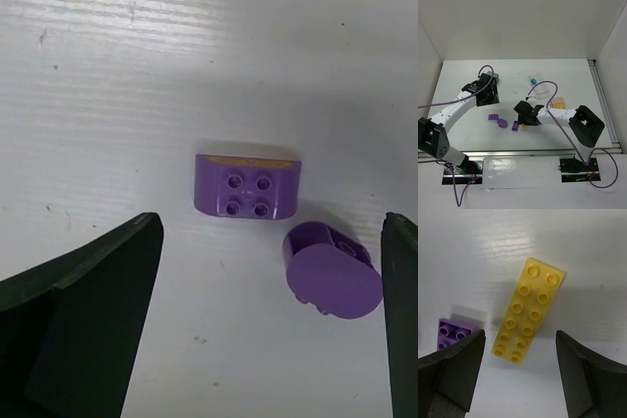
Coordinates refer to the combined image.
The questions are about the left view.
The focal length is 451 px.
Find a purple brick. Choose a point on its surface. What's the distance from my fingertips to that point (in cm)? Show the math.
Where the fingertips would meet: pixel (256, 225), depth ~ 14.9 cm
Purple brick: pixel (247, 185), depth ~ 25.1 cm
Forward = object depth - fingertip depth = 25.1 - 14.9 = 10.2 cm
Right of the fingertips ~ -1.0 cm
Down from the fingertips ~ -1.1 cm
Total distance = sqrt(forward**2 + right**2 + down**2) = sqrt(10.2**2 + (-1.0)**2 + (-1.1)**2) = 10.3 cm
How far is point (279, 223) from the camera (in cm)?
28.3
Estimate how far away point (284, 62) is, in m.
0.251
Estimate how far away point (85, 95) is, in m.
0.248
